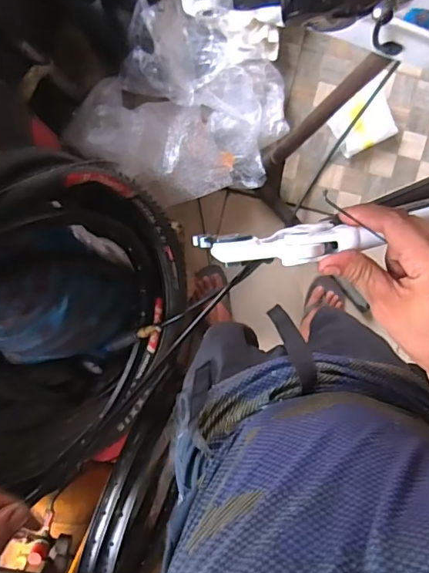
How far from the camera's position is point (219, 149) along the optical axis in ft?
4.04

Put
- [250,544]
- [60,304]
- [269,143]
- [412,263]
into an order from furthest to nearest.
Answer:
[269,143] → [60,304] → [412,263] → [250,544]

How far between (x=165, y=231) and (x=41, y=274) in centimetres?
23.9

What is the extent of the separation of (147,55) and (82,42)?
0.27 meters

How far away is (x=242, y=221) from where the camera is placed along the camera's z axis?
4.361 feet

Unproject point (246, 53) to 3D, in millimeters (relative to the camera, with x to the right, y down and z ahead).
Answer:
(82, -573, 1214)

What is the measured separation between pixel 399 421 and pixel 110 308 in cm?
68.7

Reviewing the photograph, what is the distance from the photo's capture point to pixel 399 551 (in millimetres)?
214

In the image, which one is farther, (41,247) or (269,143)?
(269,143)

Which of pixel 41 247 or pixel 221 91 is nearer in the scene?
pixel 41 247

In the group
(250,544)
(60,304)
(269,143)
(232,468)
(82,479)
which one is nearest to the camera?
(250,544)

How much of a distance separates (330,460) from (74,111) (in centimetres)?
111.1

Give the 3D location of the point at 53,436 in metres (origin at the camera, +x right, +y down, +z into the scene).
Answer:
(-0.389, 0.364, 1.130)

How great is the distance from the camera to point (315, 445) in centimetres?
34.1

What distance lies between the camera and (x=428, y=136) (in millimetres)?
1307

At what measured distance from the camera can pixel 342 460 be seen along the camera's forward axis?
31.5 centimetres

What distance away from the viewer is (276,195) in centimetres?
129.1

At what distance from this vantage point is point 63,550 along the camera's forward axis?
1.00m

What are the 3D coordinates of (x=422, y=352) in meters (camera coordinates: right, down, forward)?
(0.143, 0.045, 0.317)

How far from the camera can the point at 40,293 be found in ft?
2.59

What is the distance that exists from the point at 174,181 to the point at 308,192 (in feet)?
1.23

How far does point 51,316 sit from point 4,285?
0.509 ft

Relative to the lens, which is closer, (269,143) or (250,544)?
(250,544)
